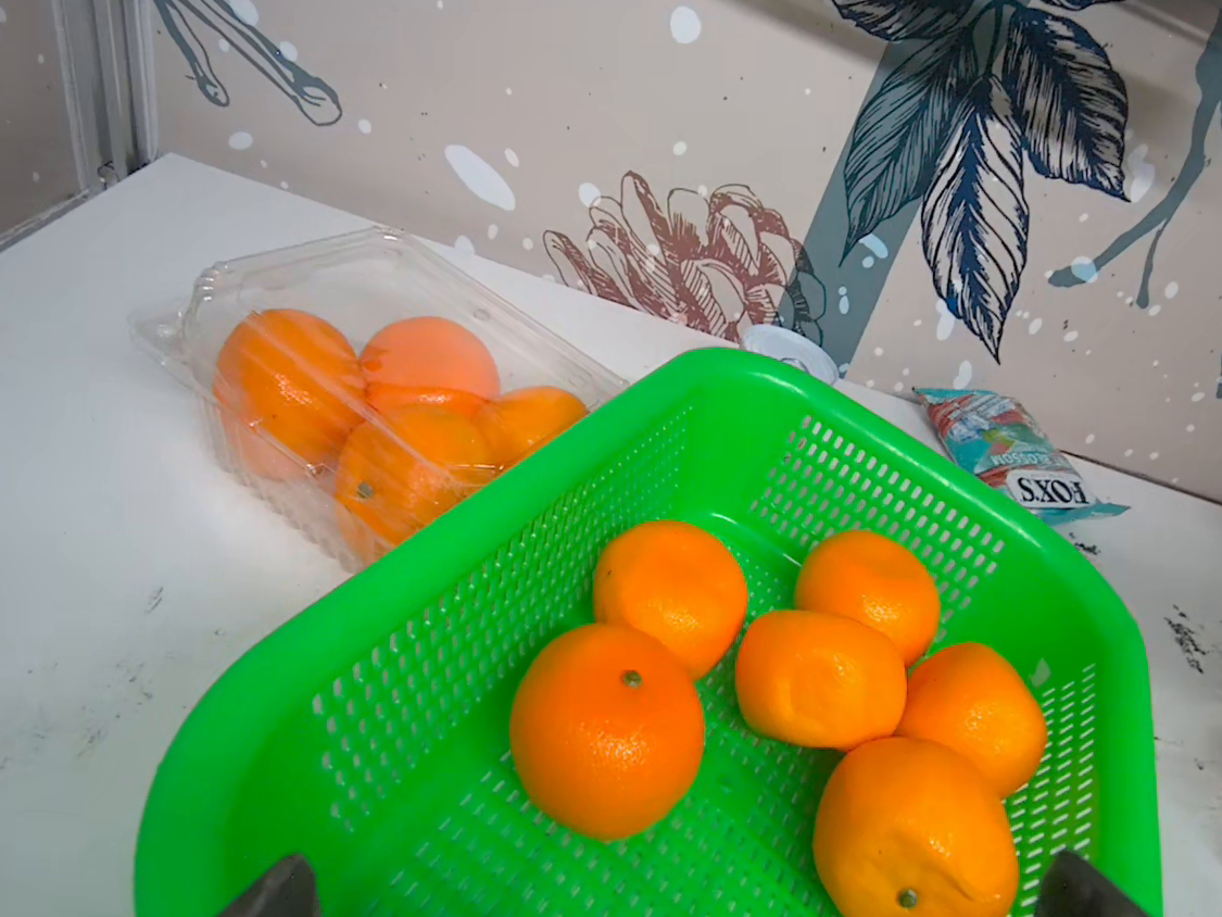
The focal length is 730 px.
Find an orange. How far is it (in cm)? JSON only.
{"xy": [607, 719], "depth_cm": 26.5}
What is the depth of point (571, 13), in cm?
54.8
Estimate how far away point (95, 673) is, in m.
0.279
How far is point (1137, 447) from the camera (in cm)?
77.2
